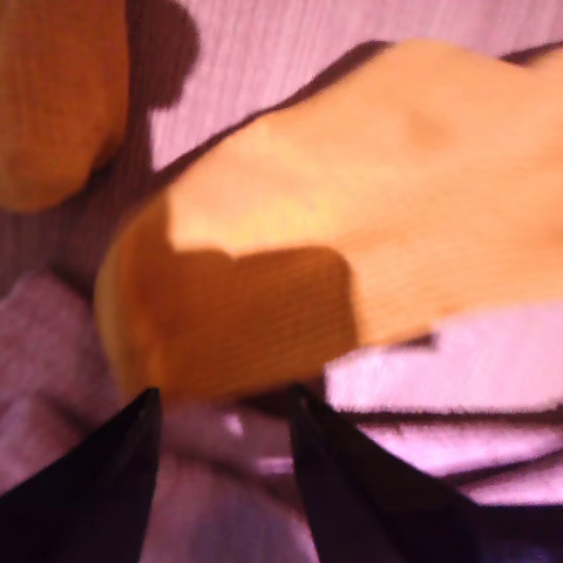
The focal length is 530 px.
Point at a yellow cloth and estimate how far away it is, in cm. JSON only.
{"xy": [386, 205], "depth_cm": 16.1}
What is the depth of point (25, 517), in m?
0.066
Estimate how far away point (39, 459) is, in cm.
17.9
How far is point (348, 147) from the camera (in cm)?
15.5
